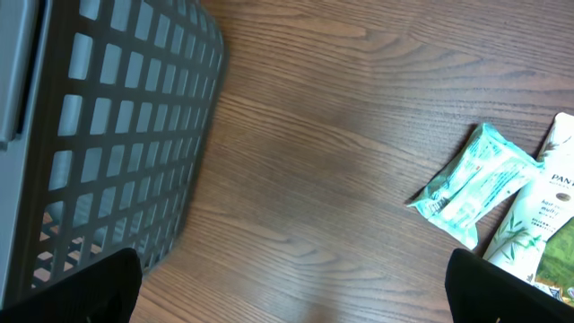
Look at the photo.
Query: In the wrist image, what vertical offset does the grey plastic lattice basket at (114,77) have from the end effector's pointing axis?
Result: Approximately 3.7 cm up.
Query: How far left or right should I steer the arm to line up with the teal packet?
Result: My estimate is 21.4 cm to the right.
Query: What's the depth of the teal packet in this frame?
Result: Somewhere near 30.5 cm.
Query: If you want to line up with the grey plastic lattice basket, is it a left or a right move?
Result: I'd say left.
Query: What's the distance to the grey plastic lattice basket from the camera position?
Result: I'd estimate 19.8 cm.
